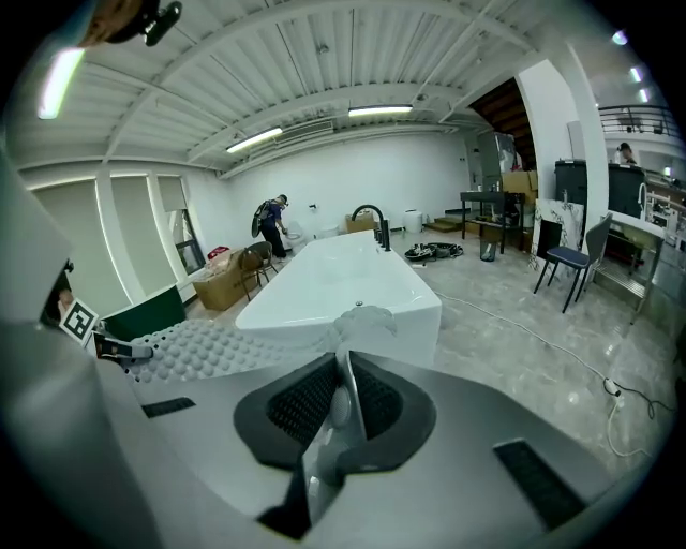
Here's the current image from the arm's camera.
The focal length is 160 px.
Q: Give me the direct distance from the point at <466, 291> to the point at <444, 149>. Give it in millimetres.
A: 4409 millimetres
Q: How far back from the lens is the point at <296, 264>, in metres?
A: 1.186 metres
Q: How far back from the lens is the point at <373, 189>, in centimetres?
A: 380.9 centimetres
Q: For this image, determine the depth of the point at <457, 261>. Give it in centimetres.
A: 186.0 centimetres
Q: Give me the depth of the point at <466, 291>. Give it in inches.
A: 49.9 inches
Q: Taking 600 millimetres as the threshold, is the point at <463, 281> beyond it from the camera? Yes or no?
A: Yes
